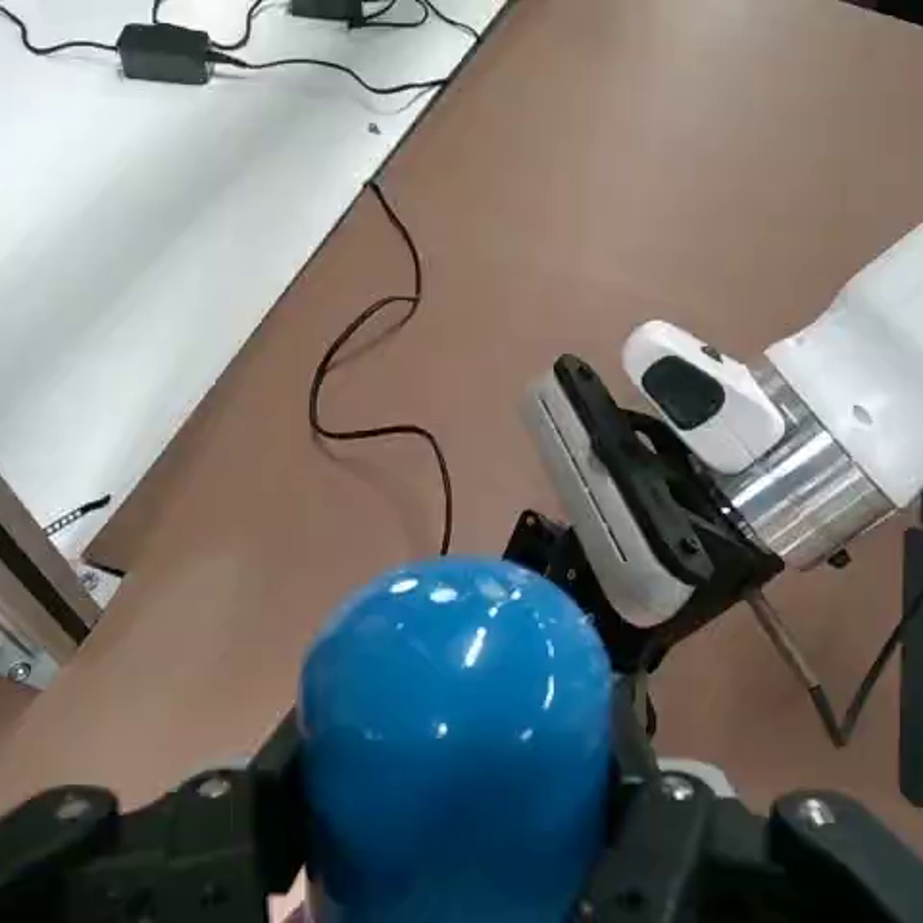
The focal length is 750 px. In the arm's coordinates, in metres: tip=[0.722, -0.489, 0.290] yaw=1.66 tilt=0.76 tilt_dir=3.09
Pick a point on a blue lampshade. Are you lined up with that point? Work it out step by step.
Blue lampshade: pixel (454, 720)
Going straight down, the gripper lands at: (472, 713)
Offset right in the image ≈ -0.005 m
Offset up in the image ≈ -0.017 m
Image right, in the arm's axes = (cos(yaw), sin(yaw)) = (cos(1.66), sin(1.66)) = (-0.089, 0.996)
Image up, in the arm's axes = (-sin(yaw), cos(yaw)) = (-0.996, -0.089)
Move = offset right × image right + offset up × image up = -0.005 × (-0.089, 0.996) + (-0.017) × (-0.996, -0.089) = (0.017, -0.003) m
Goal = tip + move = (0.722, -0.489) + (0.017, -0.003) = (0.739, -0.492) m
Distance to move = √(0.017² + (-0.003)²) = 0.017 m
Lined up (within 0.02 m)? 0.017 < 0.02, so yes
